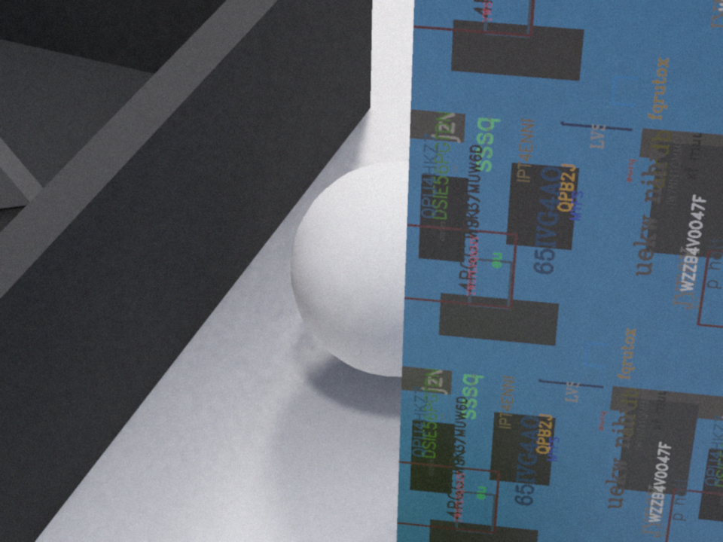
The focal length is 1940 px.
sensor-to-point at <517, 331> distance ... 363 mm.
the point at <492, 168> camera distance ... 342 mm.
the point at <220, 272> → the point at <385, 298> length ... 73 mm.
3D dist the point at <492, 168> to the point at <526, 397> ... 52 mm.
